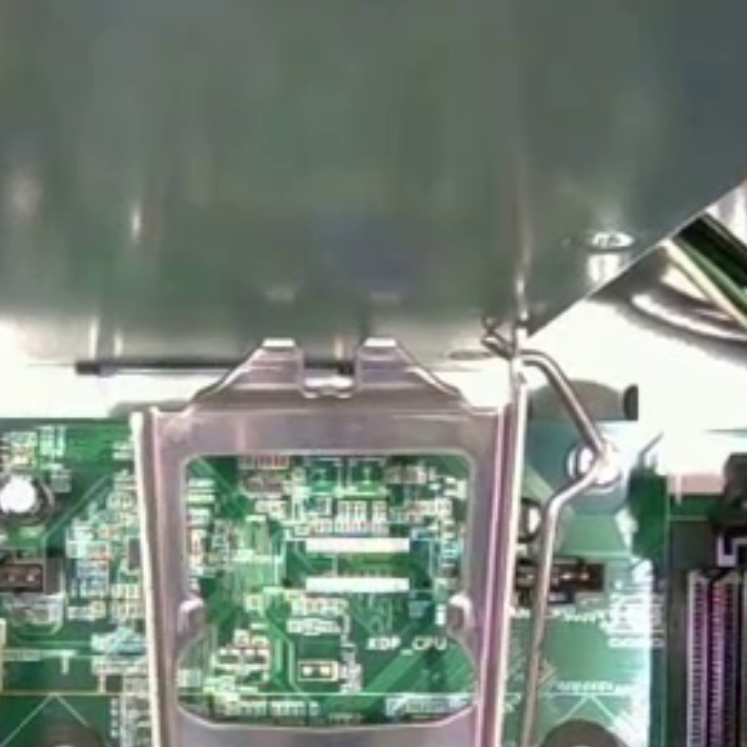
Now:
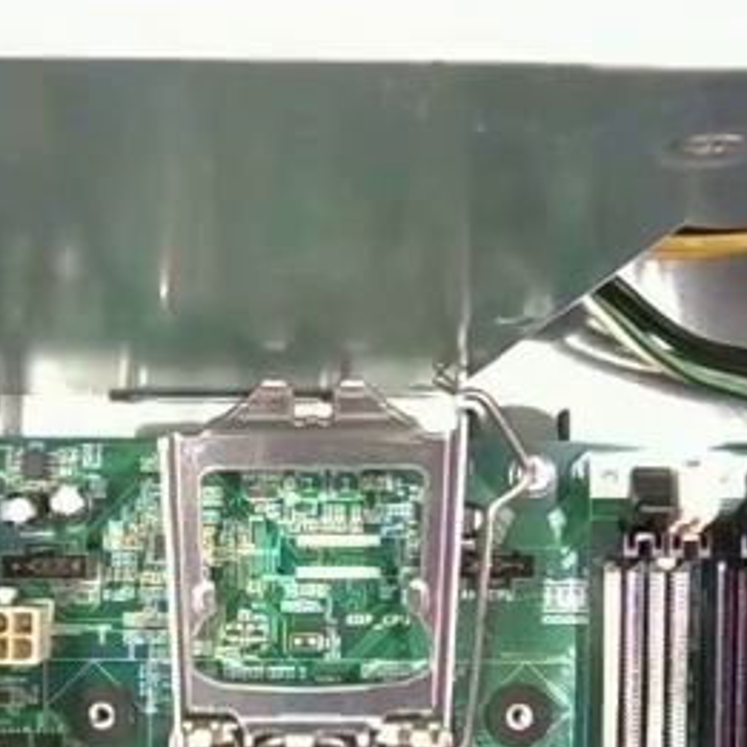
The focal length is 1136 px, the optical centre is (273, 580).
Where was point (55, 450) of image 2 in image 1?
[7, 434]
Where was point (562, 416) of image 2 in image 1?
[629, 393]
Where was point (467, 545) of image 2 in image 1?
[522, 550]
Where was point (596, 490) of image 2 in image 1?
[682, 483]
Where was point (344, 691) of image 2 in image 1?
[365, 731]
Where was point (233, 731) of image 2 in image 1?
out of view
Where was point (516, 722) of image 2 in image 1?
out of view
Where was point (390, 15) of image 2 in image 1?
out of view
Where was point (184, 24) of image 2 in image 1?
out of view
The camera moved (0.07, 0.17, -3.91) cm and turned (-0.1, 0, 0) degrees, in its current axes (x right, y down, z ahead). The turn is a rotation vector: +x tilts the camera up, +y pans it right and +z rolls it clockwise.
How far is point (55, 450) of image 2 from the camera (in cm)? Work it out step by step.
In image 1: (7, 434)
Lens distortion: small
Corrected for the turn = (7, 434) rotated by (0.1, 0, 0) degrees = (7, 432)
Parallax in x = 7 - 55 = -48 px
Pixels from centre = 7 - 273 = -266 px
Depth = (focal length × move right - pixels from centre × move ahead) / parallax = (1136 × 0.07 - (-266) × (-3.91)) / (-48) = (79.52 - 1040.06) / (-48) = -960.54 / (-48) = 20.0 cm
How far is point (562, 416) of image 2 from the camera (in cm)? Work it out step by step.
In image 1: (629, 393)
Lens distortion: small
Corrected for the turn = (629, 393) rotated by (0.1, 0, 0) degrees = (629, 391)
Parallax in x = 629 - 562 = 67 px
Pixels from centre = 629 - 273 = 356 px
Depth = (focal length × move right - pixels from centre × move ahead) / parallax = (1136 × 0.07 - 356 × (-3.91)) / 67 = (79.52 - (-1391.96)) / 67 = 1471.48 / 67 = 22.0 cm
